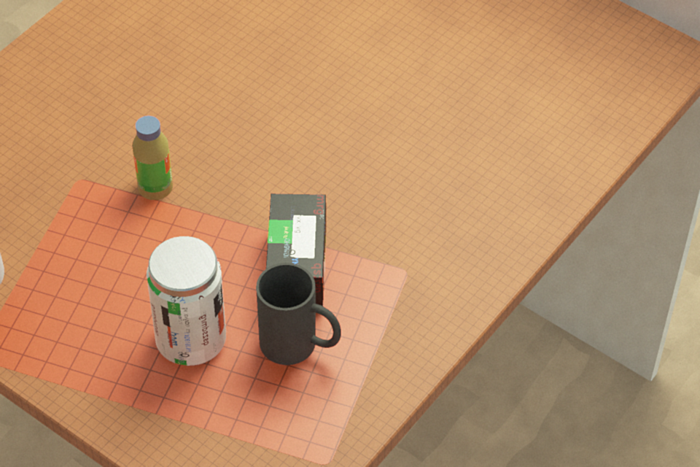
Operator: Depth to the spot at pixel 332,287, please.
Robot: Looking through the camera, the spot at pixel 332,287 is about 2.14 m away.
Operator: How far does the camera sit from the jar seen at 187,300?
Robot: The picture puts the jar seen at 187,300 at a depth of 1.97 m.
Operator: Hey, which is nearer the camera, the spot at pixel 697,180 or the box seen at 299,235?
Robot: Weighing the spot at pixel 697,180 against the box seen at 299,235 for camera distance, the nearer is the box seen at 299,235.
